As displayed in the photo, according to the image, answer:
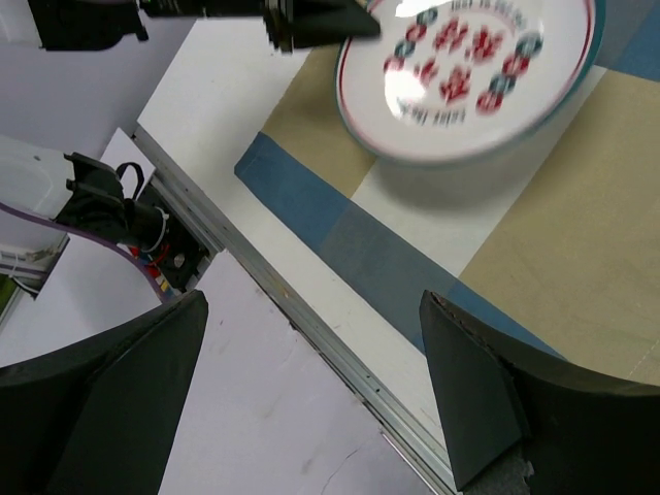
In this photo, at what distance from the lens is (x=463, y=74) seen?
1.009 feet

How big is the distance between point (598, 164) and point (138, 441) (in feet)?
1.079

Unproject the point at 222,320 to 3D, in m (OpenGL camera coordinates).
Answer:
(-0.126, -0.077, -0.470)

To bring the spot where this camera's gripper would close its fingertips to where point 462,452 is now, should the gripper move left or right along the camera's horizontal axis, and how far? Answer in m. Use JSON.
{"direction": "right", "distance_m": 0.041}

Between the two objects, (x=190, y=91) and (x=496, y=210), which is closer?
(x=496, y=210)

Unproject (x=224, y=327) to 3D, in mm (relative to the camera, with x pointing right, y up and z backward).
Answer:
(-123, -85, -466)

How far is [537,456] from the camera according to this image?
0.223 ft

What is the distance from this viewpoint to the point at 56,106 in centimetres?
68.1

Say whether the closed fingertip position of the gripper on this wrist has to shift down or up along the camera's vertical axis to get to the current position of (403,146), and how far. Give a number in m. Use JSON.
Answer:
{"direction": "up", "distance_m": 0.099}

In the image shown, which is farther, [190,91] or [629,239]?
[190,91]

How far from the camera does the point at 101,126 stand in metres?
0.740

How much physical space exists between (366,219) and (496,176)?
0.122 meters

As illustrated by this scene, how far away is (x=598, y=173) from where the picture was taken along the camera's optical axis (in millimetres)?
289

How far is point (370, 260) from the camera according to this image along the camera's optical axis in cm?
37.8

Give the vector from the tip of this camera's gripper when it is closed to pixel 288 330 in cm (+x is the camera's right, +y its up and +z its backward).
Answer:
(-3.7, -6.2, -26.2)

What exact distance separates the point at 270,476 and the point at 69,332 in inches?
18.90

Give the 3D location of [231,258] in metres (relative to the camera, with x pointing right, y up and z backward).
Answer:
(-0.119, -0.006, -0.487)

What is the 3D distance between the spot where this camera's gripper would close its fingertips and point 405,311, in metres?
0.212

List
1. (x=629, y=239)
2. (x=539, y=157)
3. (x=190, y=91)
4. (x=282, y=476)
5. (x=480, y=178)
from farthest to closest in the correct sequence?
1. (x=190, y=91)
2. (x=282, y=476)
3. (x=480, y=178)
4. (x=539, y=157)
5. (x=629, y=239)

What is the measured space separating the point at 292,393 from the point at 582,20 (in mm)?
373

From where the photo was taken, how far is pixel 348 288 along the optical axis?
38.8cm

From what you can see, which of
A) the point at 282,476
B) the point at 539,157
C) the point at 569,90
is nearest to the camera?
the point at 569,90

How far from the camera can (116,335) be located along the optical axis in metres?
0.097

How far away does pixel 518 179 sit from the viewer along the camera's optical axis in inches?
12.59

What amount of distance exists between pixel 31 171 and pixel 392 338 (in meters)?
0.402

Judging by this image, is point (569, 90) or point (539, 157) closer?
point (569, 90)

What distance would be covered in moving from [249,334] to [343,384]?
0.431 ft
